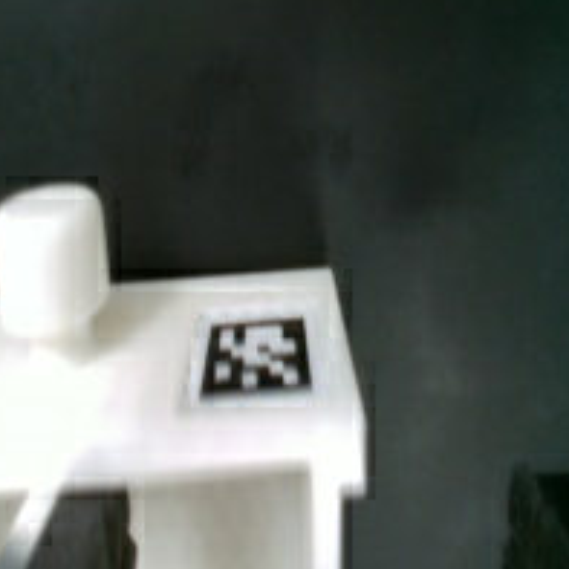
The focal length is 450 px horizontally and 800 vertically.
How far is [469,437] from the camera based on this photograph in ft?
0.42

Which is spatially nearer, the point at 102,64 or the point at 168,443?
the point at 168,443

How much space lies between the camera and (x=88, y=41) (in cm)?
10.2

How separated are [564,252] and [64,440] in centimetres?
11.6

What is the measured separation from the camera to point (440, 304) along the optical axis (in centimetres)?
11.8

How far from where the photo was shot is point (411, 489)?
0.13 m

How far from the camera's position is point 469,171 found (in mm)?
111

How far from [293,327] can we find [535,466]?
83mm

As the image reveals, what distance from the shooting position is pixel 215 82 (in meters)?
0.10

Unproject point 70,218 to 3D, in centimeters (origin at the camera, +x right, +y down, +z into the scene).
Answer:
(-3.7, -0.6, 7.9)

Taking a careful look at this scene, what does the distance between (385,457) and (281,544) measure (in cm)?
3.2

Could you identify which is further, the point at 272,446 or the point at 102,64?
the point at 102,64

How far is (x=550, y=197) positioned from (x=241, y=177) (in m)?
0.08

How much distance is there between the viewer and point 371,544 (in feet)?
0.44

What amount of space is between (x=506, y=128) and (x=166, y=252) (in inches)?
3.32

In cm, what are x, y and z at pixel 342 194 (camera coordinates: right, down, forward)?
(1.4, -1.2, 11.1)

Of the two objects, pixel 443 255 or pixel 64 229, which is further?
pixel 443 255

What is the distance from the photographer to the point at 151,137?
0.350ft

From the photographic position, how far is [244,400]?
0.07m

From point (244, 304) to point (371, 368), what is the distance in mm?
39

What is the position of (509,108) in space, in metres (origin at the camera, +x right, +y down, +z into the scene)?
(0.054, -0.024, 0.108)
